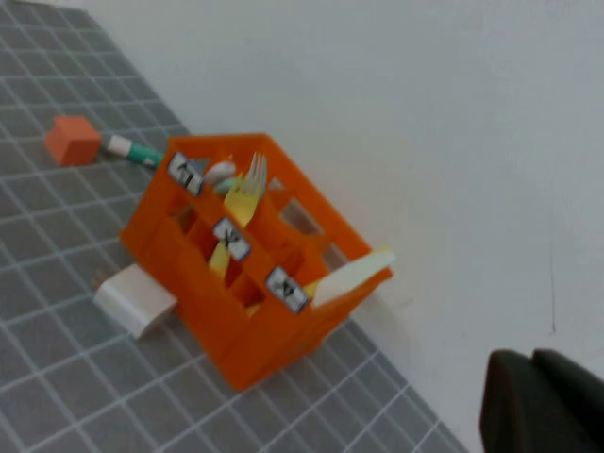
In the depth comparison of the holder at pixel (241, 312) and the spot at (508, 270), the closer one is the holder at pixel (241, 312).
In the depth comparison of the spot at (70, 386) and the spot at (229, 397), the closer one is the spot at (70, 386).
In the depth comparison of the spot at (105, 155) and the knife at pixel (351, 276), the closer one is the knife at pixel (351, 276).
